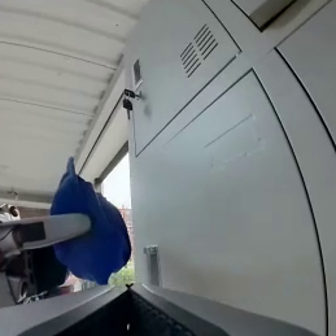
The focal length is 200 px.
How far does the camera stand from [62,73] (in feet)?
5.481

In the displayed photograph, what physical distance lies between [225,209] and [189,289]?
10.5 centimetres

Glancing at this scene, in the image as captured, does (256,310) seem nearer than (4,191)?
Yes

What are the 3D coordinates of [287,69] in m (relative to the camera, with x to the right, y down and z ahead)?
(0.108, -0.088, 0.160)

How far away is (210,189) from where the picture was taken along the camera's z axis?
8.51 inches

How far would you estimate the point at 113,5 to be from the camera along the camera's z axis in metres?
1.240

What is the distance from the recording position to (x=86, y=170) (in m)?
2.995

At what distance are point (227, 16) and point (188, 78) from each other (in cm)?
10.0

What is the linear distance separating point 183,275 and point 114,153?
2621mm

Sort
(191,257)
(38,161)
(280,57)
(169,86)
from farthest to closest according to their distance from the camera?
(38,161) → (169,86) → (191,257) → (280,57)

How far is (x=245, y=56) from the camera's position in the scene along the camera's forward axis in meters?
0.201

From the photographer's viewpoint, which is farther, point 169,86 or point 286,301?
point 169,86

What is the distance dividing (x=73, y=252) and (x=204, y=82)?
261mm

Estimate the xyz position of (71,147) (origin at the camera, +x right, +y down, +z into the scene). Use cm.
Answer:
(-143.5, -33.9, 273.3)

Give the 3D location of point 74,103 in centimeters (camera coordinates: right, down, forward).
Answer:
(-104.1, -76.8, 204.2)

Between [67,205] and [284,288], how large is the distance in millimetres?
221

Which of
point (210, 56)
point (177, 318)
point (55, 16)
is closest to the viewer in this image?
point (177, 318)

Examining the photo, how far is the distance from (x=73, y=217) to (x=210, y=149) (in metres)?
0.169

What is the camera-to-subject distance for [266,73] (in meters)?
0.178

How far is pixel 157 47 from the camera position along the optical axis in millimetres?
386

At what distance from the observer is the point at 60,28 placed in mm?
1272

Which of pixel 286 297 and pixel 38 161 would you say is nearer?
pixel 286 297

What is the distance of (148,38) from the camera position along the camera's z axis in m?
0.438
